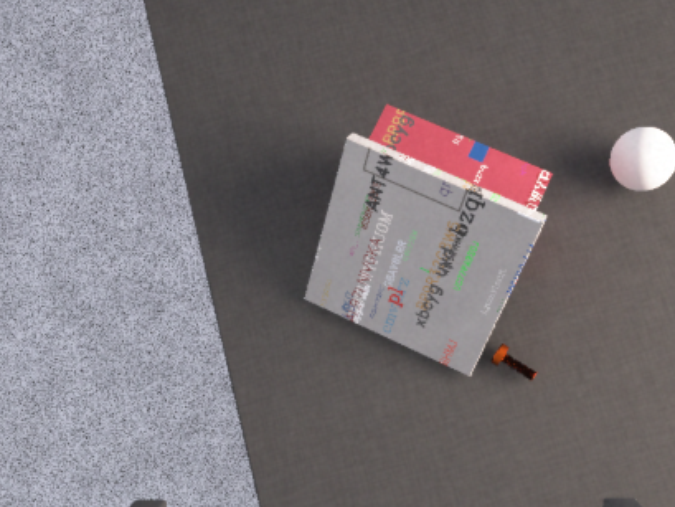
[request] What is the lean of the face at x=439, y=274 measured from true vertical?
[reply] 46 degrees
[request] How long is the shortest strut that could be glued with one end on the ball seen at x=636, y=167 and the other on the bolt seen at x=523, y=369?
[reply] 14 centimetres
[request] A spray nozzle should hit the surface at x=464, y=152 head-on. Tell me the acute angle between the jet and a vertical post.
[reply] 0 degrees
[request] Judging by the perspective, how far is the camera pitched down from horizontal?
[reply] 73 degrees
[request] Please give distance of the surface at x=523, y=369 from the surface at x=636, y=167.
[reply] 15 centimetres
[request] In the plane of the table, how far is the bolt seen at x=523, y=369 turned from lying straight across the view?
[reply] 34 degrees
